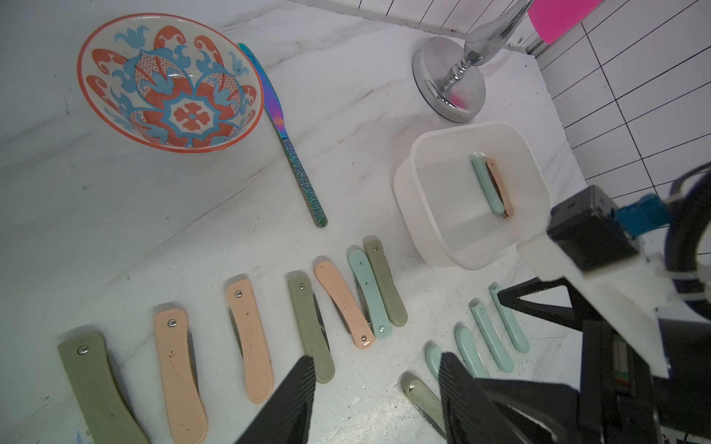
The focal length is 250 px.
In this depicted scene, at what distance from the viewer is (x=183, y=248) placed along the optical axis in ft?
0.727

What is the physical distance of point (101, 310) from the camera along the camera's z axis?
190mm

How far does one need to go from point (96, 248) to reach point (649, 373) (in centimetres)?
37.7

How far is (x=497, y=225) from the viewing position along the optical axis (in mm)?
411

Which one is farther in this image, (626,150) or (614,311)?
(626,150)

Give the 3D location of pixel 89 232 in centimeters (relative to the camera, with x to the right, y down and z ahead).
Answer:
(-22.1, 0.6, 19.7)

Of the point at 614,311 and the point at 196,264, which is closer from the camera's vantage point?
the point at 614,311

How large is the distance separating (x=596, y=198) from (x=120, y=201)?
33.9 centimetres

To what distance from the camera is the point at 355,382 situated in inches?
10.15

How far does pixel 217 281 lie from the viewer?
0.227 m

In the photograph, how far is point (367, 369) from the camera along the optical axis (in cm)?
26.6

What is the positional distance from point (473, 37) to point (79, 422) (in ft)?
1.871

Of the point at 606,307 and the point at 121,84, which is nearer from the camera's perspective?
the point at 606,307

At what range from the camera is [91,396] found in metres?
0.172

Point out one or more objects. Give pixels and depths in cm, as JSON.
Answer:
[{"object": "patterned bowl", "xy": [169, 82], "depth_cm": 23.8}, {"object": "white storage box", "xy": [430, 161], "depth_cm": 38.2}, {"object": "iridescent table knife", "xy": [284, 130], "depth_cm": 28.7}]

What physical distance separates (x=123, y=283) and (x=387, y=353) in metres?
0.250

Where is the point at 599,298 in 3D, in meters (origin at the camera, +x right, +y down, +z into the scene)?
(0.127, 0.039, 0.137)

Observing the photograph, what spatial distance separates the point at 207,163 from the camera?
0.246m
